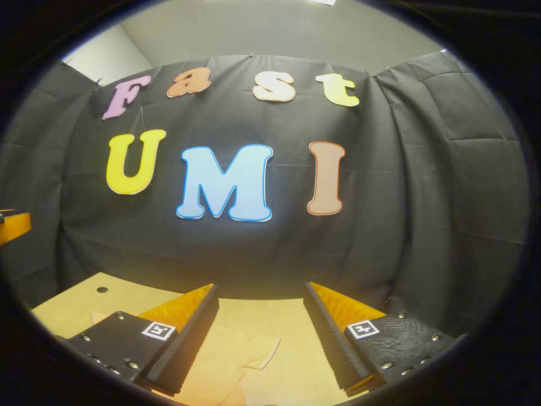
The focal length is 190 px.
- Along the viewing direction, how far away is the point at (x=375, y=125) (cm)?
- About 80.7 cm.
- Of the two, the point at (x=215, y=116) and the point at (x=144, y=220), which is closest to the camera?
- The point at (x=144, y=220).
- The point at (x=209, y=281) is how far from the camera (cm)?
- About 63.7 cm.
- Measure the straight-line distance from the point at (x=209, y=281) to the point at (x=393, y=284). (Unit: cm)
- About 80.4 cm.
